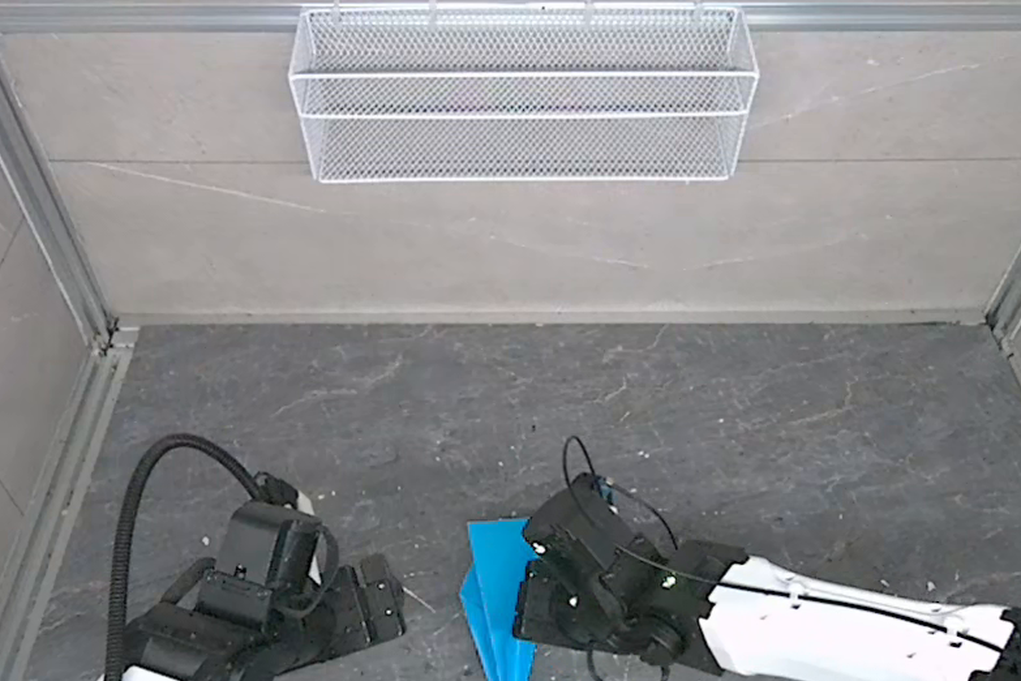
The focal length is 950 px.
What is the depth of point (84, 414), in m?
1.195
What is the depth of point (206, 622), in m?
0.588
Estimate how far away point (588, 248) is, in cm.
118.8
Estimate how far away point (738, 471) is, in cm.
108.3
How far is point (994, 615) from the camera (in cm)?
50.8
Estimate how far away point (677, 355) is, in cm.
120.7
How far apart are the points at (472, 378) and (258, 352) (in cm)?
27.5
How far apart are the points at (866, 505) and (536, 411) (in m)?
0.389
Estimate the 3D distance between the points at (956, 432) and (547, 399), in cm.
48.7
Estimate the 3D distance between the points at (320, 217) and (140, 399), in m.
0.313
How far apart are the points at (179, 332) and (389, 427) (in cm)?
32.7
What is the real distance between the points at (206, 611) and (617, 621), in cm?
27.6
